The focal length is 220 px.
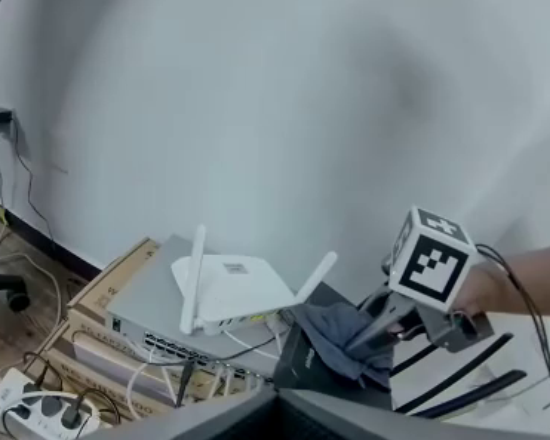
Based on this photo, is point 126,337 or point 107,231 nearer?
point 126,337

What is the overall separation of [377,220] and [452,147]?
18.8cm

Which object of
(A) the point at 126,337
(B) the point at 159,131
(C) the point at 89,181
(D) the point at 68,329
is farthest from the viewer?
(C) the point at 89,181

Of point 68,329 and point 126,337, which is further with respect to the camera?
point 68,329

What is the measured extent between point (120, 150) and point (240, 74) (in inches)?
11.10

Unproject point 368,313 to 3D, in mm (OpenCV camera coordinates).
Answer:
(133, 126, 280)

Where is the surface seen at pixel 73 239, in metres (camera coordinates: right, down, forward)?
(-0.572, 0.021, 0.516)

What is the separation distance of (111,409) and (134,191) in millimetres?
438

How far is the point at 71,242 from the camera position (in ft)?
1.703

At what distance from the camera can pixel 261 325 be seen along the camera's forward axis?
300 millimetres

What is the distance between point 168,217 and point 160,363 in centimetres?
32.9

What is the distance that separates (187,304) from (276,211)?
261mm

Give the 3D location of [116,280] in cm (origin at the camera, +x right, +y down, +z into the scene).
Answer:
(-25.6, 8.5, 30.6)

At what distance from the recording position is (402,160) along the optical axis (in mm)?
363

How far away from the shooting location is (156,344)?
0.223 meters

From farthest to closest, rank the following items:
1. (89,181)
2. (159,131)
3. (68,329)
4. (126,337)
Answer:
1. (89,181)
2. (159,131)
3. (68,329)
4. (126,337)

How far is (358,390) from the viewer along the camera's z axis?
0.219m

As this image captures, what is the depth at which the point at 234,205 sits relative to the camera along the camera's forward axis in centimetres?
44.4

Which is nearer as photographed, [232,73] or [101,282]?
[101,282]

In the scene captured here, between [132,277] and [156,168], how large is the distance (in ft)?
0.807

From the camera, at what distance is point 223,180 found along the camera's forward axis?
0.427 m

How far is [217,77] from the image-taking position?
36.0 centimetres

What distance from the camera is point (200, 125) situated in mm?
393
